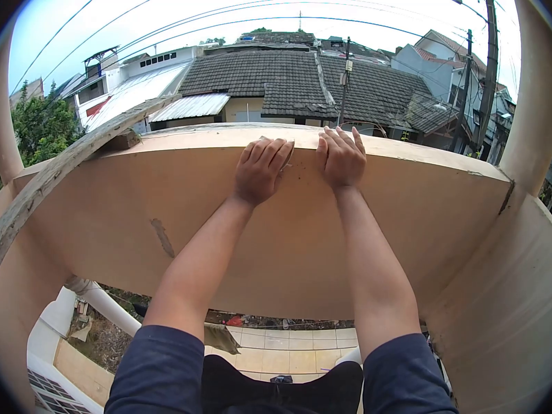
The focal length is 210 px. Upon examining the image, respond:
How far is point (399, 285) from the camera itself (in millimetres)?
244

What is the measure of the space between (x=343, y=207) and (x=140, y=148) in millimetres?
512

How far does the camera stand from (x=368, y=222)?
0.342m

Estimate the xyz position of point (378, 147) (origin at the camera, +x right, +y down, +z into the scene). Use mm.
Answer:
(246, -144, 454)

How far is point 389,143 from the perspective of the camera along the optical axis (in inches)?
19.23

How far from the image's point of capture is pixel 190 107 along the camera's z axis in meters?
8.490

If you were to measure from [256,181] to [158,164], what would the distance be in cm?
27.1

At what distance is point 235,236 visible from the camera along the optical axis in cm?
37.8

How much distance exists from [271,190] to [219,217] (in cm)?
12.3

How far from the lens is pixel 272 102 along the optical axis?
8.587 metres

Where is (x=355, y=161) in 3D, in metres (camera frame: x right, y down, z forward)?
(0.160, -0.093, 0.399)

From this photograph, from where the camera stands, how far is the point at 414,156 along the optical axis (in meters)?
0.435

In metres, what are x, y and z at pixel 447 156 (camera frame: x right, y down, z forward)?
(0.497, -0.149, 0.453)

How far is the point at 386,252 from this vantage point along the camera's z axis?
0.292 m

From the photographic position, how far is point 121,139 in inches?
17.83
